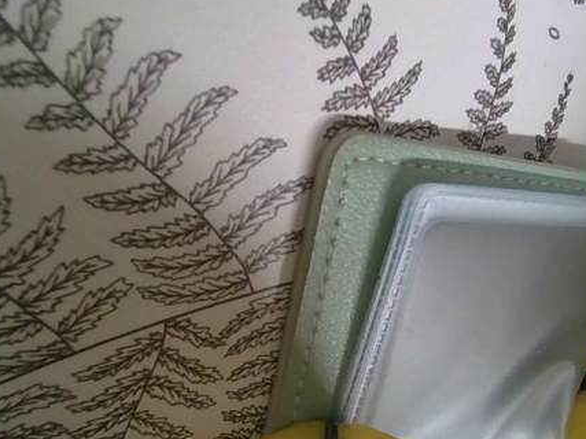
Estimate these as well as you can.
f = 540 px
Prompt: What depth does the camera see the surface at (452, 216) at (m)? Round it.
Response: 0.09 meters

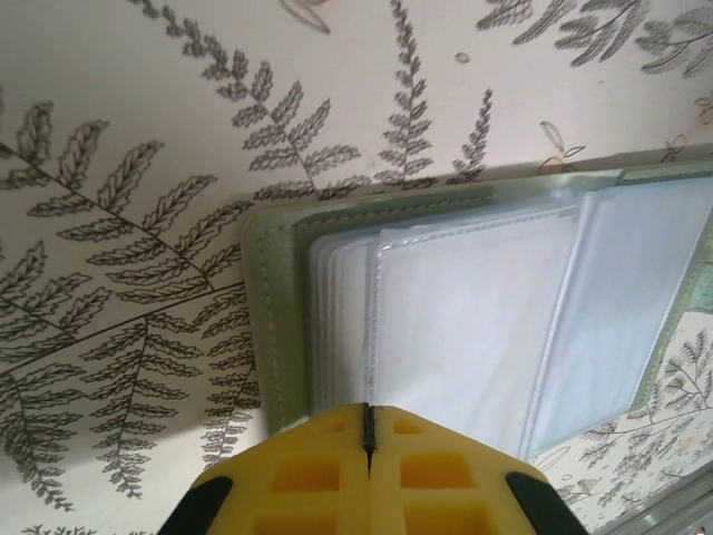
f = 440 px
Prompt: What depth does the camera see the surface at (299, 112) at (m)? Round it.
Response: 0.08 meters

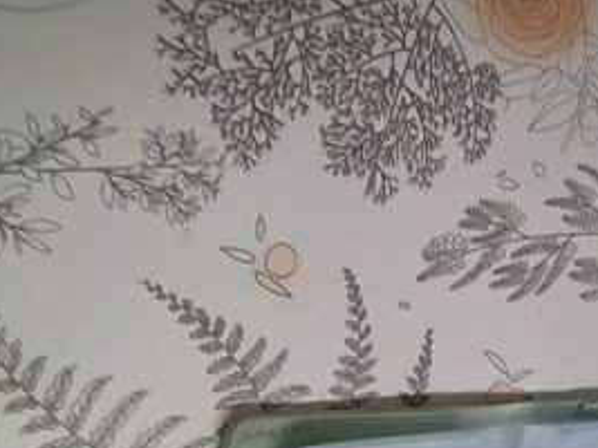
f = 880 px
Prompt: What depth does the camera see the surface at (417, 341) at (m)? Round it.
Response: 0.20 meters

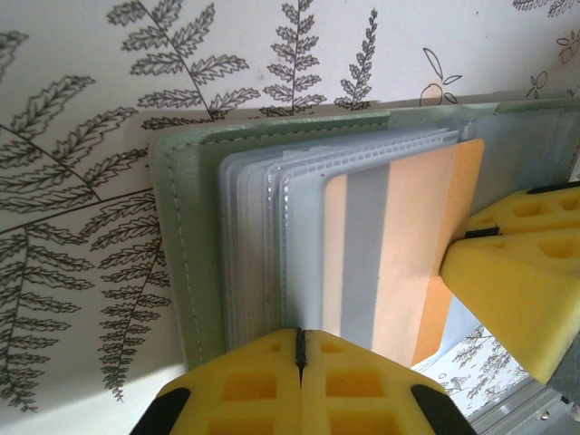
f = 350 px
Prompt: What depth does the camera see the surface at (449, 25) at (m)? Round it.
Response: 0.09 meters

